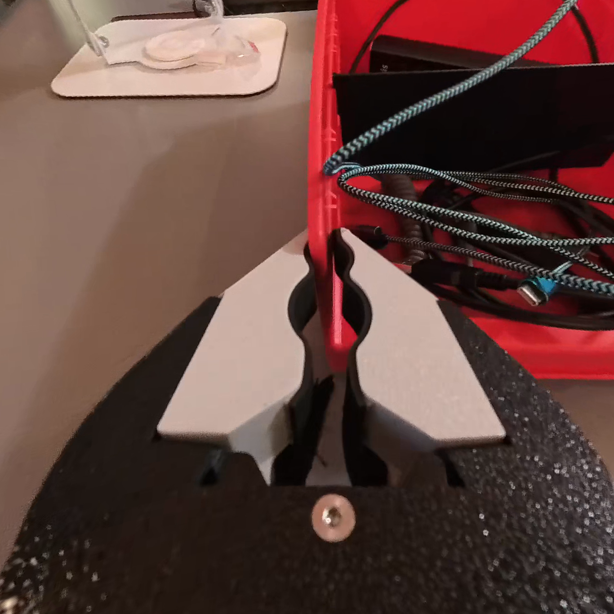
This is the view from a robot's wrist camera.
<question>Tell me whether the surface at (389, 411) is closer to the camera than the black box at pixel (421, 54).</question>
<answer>yes</answer>
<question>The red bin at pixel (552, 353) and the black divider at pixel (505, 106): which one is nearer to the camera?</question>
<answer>red bin</answer>
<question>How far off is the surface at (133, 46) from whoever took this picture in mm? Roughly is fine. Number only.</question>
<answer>378</answer>
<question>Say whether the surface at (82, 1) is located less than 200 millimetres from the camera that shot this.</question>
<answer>no</answer>
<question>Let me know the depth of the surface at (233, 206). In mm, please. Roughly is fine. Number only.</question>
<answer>261</answer>
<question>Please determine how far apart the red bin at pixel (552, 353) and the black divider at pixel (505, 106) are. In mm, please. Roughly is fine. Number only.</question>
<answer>146</answer>
